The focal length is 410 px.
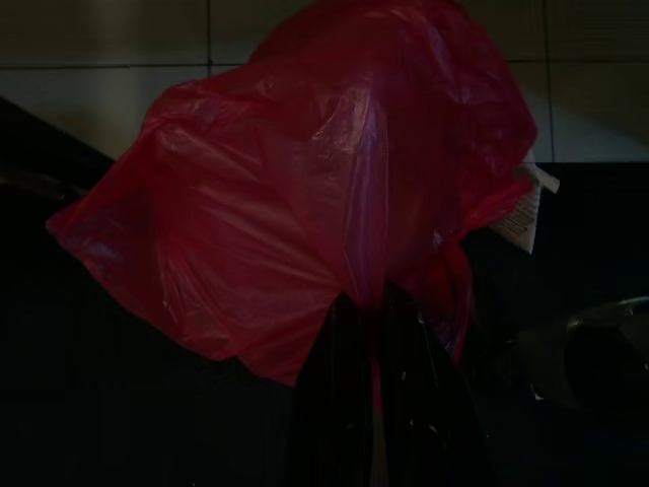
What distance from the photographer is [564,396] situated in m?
0.336

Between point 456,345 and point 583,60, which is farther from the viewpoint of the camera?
point 583,60

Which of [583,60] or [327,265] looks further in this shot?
[583,60]

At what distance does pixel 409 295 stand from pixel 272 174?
0.169 feet

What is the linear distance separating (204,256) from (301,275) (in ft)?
0.122

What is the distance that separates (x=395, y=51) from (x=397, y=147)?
0.096ft

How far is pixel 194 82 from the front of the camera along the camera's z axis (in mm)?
141

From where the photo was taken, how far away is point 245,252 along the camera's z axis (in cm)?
13.1

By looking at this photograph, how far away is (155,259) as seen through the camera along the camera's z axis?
0.149 m

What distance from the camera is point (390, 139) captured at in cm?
10.5

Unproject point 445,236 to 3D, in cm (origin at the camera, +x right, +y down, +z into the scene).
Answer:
(3.5, -0.2, 12.8)

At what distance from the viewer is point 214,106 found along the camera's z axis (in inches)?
5.06

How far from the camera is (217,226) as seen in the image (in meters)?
0.134

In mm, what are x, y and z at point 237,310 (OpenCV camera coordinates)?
(-30, 22, 136)

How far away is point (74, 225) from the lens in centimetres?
14.9

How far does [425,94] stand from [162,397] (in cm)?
57.5

